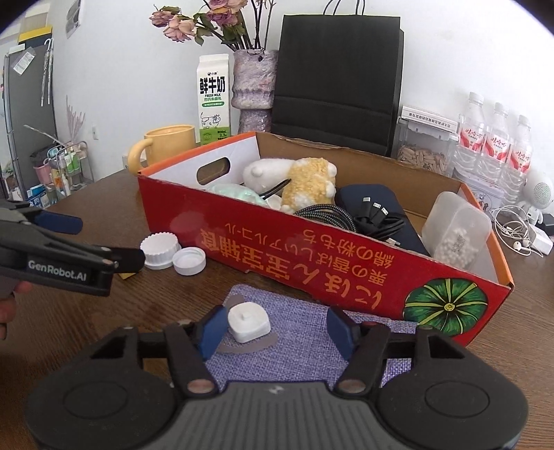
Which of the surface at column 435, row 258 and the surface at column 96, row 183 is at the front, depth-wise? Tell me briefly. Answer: Closer: the surface at column 435, row 258
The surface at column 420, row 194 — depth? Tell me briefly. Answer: 31.3 cm from the camera.
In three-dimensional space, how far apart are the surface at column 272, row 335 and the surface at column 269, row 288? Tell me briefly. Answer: 4.6 cm or so.
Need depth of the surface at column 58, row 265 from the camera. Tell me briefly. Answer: 8.2 cm or so.
